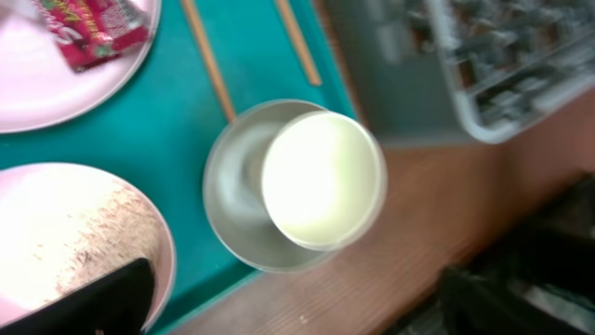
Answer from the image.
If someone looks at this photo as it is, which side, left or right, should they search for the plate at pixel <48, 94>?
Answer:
Left
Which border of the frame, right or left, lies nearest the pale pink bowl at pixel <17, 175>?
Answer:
Left
